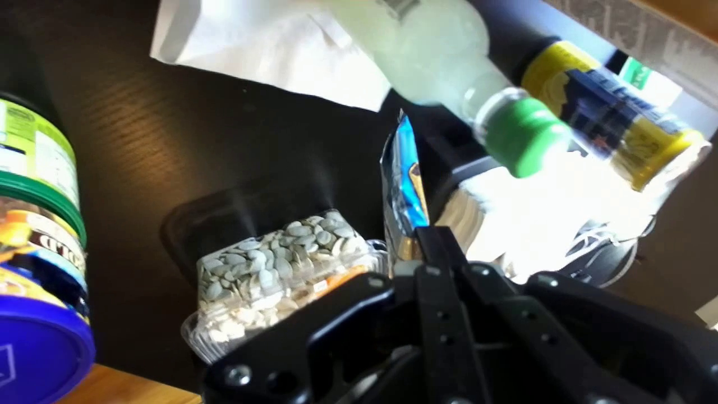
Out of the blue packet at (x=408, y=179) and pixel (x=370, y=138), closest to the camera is the blue packet at (x=408, y=179).
